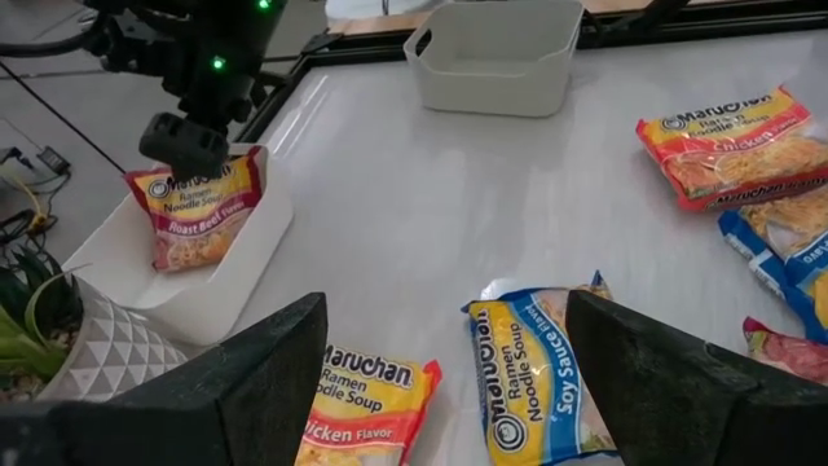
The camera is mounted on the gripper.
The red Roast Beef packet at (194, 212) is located 39 centimeters from the end effector's fingertips.
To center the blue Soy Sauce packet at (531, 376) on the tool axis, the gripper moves 7 centimeters to the right and 13 centimeters down.
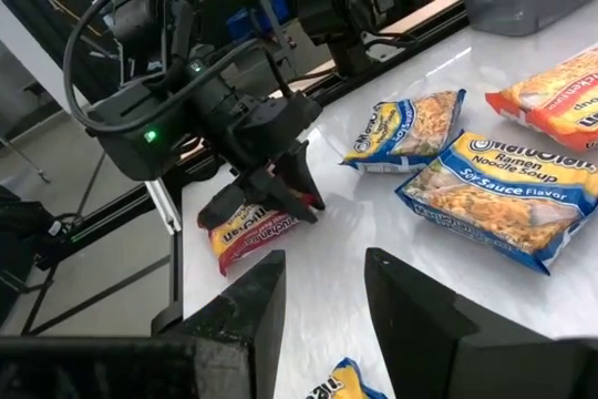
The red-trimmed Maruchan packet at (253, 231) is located 28 centimeters from the end effector's fingertips.
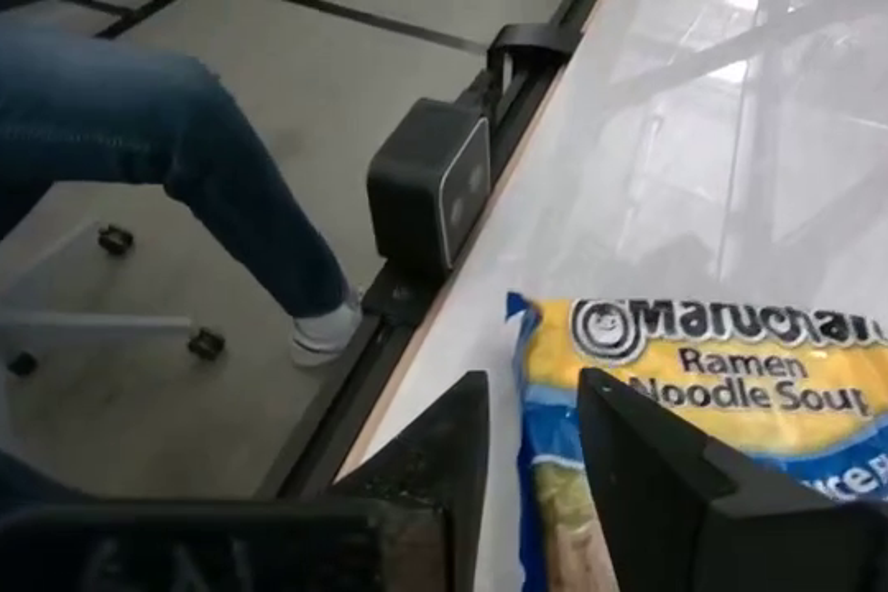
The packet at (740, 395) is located 7 centimeters from the end effector's fingertips.
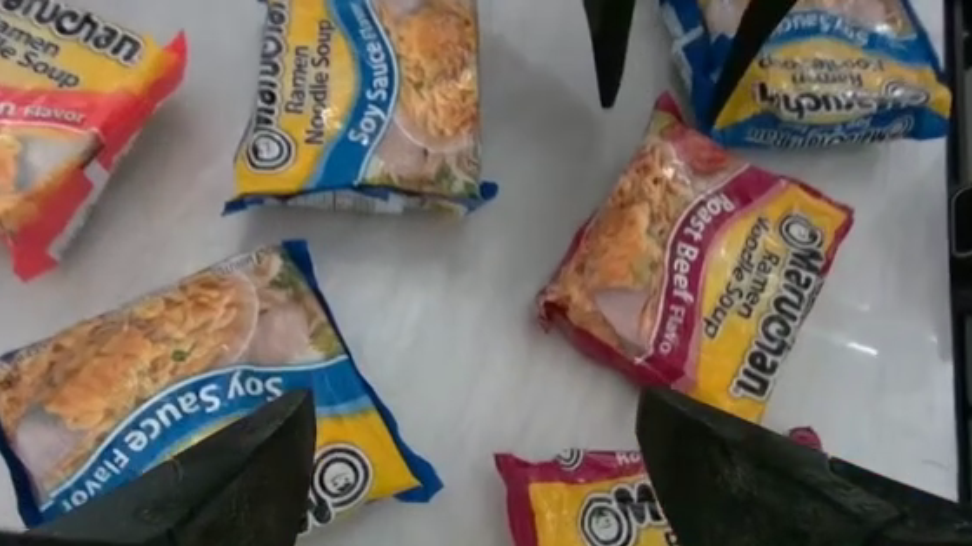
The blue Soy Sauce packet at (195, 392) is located 13 centimeters from the end effector's fingertips.
